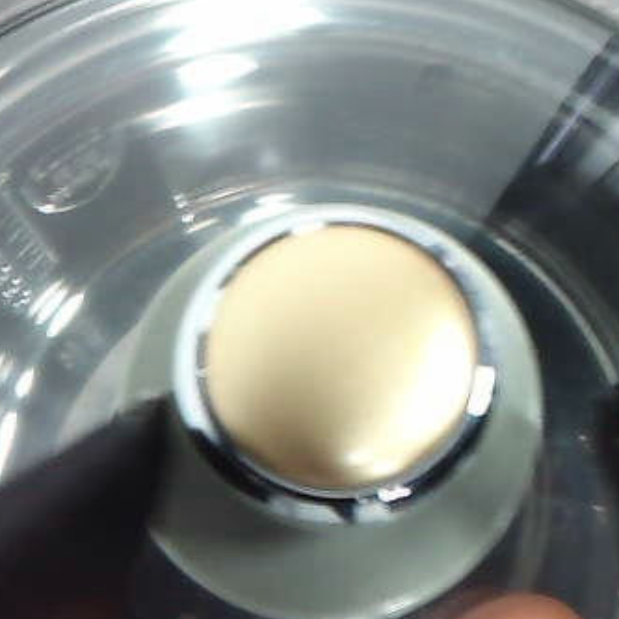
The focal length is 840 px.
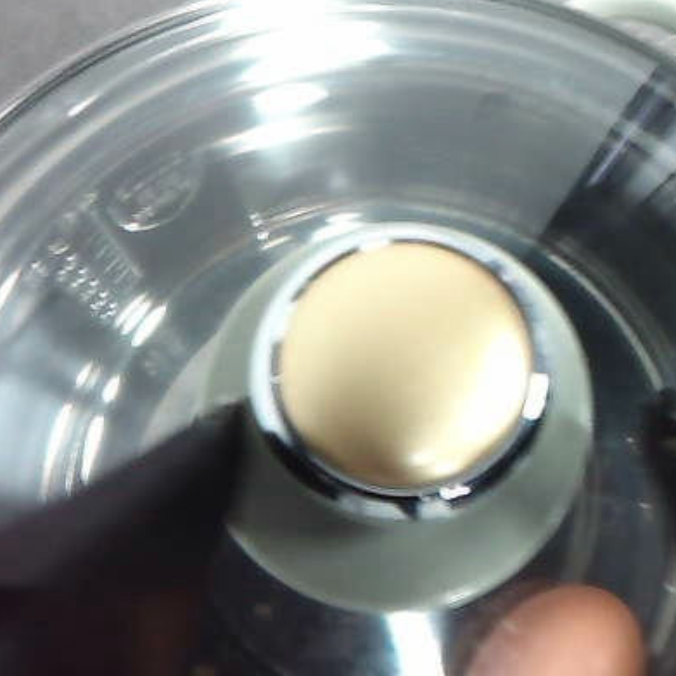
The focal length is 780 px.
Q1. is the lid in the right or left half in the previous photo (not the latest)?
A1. right

